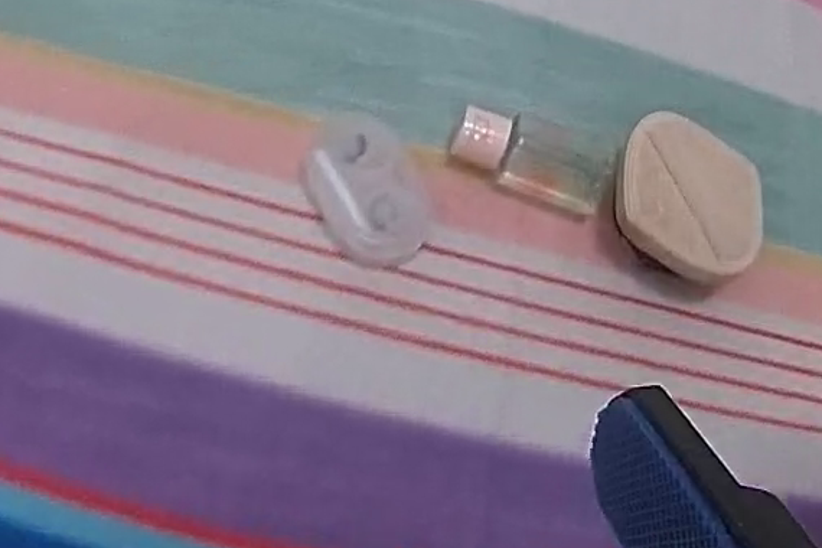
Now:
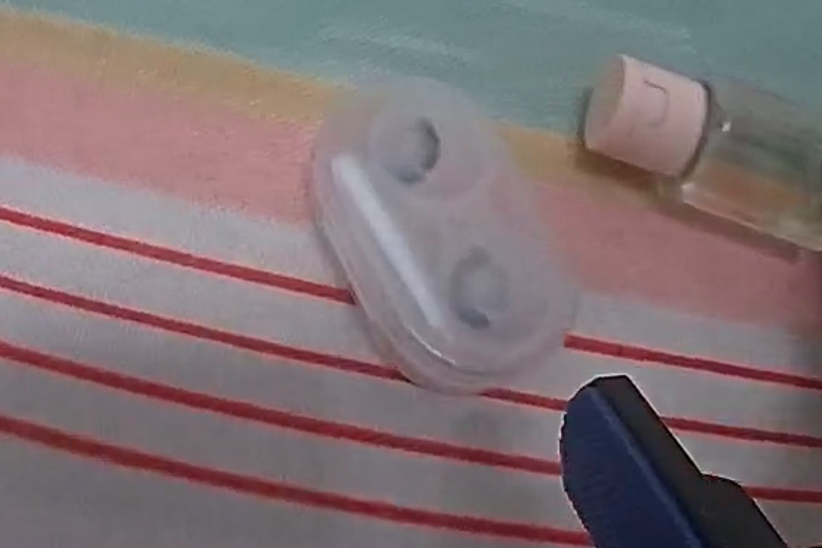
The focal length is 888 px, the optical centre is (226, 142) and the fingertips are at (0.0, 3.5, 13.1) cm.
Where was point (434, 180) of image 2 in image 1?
[363, 161]
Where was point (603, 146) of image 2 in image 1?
[457, 152]
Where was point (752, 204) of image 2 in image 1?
[545, 186]
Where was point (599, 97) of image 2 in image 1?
[457, 127]
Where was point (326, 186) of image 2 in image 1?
[311, 165]
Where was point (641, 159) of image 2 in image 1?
[476, 159]
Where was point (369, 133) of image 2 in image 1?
[333, 139]
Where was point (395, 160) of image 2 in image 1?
[344, 151]
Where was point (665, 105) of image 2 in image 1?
[486, 130]
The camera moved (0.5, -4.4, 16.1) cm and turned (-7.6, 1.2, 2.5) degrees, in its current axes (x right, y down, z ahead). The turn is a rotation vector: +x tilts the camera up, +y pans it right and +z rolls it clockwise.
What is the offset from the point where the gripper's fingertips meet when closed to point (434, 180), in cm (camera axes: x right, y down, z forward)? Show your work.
Match in image 1: (363, 161)
Lens distortion: small
With the camera's turn undone = (363, 161) rotated by (7.6, -1.2, -2.5) degrees = (343, 37)
Disparity in y = 37 − 180 = -143 px
Pixels from centre = 37 − 142 = -105 px
Depth = (focal length × move down − pixels from centre × move ahead) ÷ disparity = (888 × (-4.4) − (-105) × 16.1) ÷ (-143) = (-3907.2 − (-1690.5)) ÷ (-143) = -2216.7 ÷ (-143) = 15.5 cm
Right of the camera = (x − centre x) × depth ÷ focal length = (434 − 226) × 15.5 ÷ 888 = 3.6 cm
Down from the camera = (y − centre y) × depth ÷ focal length = (180 − 142) × 15.5 ÷ 888 = 0.7 cm
Offset = (right, down, depth) − fingertips = (3.6, 0.7, 15.5) − (0.0, 3.5, 13.1) = (3.6, -2.8, 2.4) cm
Between the fingers? no
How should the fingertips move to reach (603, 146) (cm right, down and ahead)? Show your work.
Match in image 1: (457, 152)
Lens distortion: too large to triangulate
Depth by eye ≈ 16.1 cm
Right of the camera ≈ 7.3 cm
Down from the camera ≈ 0.1 cm
Offset = (right, down, depth) − fingertips = (7.3, 0.1, 16.1) − (0.0, 3.5, 13.1) = (7.3, -3.4, 3.0) cm
Between the fingers? no
